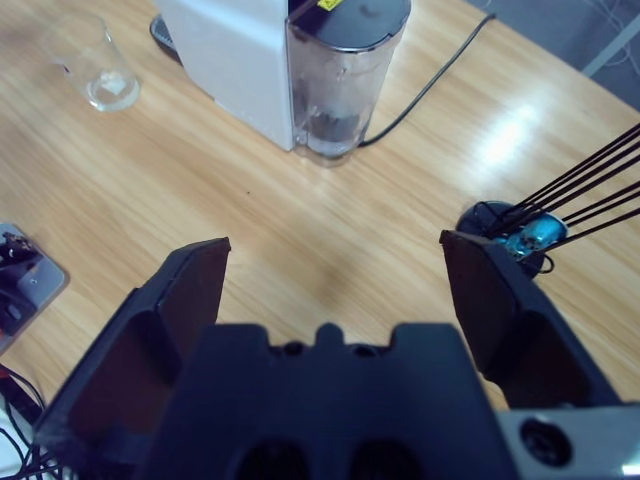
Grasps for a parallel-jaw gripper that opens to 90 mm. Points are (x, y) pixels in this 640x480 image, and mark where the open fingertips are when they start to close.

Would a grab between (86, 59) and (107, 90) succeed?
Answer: Yes

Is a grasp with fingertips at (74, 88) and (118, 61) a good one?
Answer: No

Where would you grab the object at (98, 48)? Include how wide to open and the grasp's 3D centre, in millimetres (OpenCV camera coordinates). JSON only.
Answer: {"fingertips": [[70, 87], [128, 54]], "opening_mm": 79, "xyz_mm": [-273, -220, 347]}

